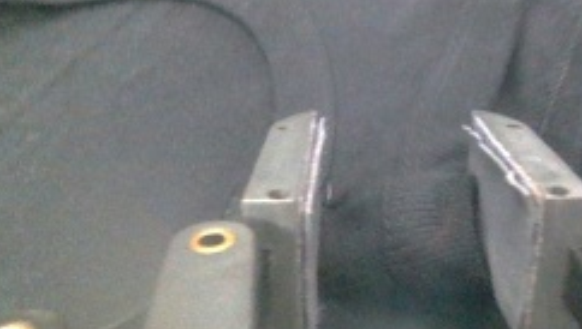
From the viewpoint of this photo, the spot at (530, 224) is 7 centimeters away.
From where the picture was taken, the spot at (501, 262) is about 8 centimeters away.
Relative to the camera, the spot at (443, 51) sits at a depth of 13 centimeters.
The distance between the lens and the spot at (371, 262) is 10 centimeters.
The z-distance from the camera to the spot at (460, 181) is 10 centimeters.
